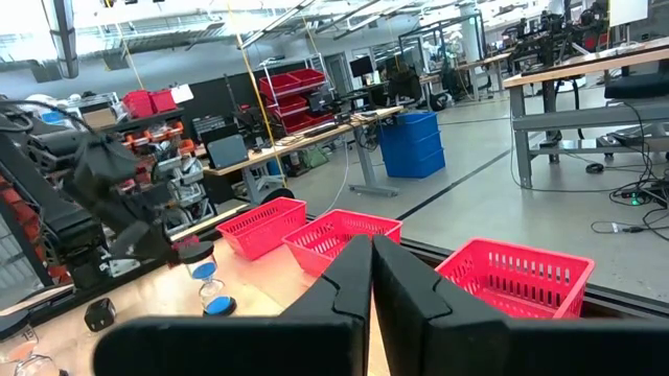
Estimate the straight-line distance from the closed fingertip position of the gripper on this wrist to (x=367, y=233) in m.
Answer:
0.391

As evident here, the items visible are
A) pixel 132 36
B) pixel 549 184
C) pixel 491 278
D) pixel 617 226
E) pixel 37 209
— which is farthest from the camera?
pixel 132 36

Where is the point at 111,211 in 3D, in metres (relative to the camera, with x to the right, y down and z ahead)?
(-0.340, 0.031, 0.503)

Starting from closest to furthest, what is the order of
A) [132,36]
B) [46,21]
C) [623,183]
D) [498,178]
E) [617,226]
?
[617,226], [623,183], [498,178], [46,21], [132,36]

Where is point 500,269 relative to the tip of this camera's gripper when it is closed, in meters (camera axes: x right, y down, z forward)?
(0.154, 0.061, 0.232)

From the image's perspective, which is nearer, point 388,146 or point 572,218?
point 572,218

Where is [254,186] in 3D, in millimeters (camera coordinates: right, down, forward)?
(-619, -35, 2511)

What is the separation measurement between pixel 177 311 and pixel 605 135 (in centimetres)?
266.9

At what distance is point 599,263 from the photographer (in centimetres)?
149.6

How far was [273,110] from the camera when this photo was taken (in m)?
3.590

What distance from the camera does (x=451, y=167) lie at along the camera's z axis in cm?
322.3

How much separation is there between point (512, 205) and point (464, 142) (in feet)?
5.871

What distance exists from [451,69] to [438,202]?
121.27 inches

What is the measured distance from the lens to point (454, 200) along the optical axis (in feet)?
8.320

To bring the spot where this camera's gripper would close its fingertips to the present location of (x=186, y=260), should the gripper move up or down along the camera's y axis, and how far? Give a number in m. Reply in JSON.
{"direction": "down", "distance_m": 0.069}

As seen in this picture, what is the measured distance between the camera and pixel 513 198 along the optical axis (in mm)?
2292

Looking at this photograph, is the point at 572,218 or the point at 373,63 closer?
the point at 572,218

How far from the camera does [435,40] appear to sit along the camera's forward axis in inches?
193.25

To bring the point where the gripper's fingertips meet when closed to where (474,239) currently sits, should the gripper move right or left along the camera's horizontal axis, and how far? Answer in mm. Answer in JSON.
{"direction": "right", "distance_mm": 131}

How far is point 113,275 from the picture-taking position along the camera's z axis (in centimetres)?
65.0

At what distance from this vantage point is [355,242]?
99 millimetres

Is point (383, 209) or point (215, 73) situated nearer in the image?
point (383, 209)

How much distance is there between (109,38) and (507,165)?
456.4 cm

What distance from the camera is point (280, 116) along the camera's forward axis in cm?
350.4

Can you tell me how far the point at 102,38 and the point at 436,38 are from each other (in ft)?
14.170

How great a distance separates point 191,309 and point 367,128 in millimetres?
2911

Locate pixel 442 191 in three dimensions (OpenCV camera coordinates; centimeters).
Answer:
(84.8, 0.4, 274.1)
